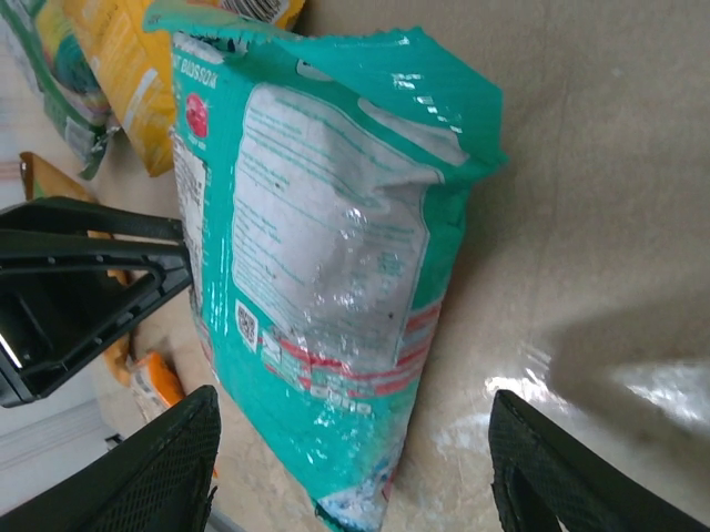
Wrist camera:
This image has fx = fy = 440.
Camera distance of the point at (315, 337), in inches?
Estimated at 4.1 in.
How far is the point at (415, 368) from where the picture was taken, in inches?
It's roughly 4.3 in from the lens.
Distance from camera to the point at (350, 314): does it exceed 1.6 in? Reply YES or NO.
YES
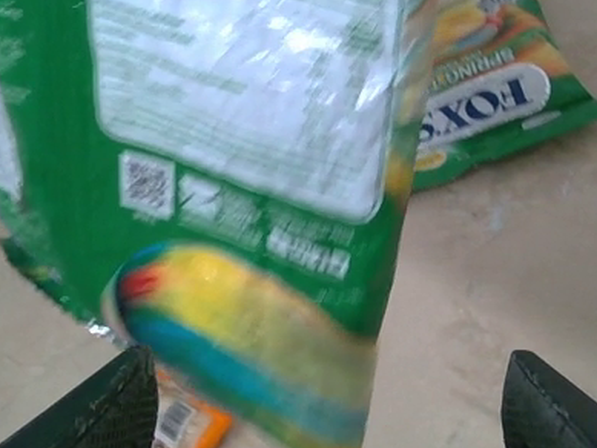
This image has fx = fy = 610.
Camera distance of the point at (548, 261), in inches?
Estimated at 12.4 in.
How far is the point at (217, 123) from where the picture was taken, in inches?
It's roughly 4.1 in from the lens.
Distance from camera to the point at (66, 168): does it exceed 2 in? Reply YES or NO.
YES
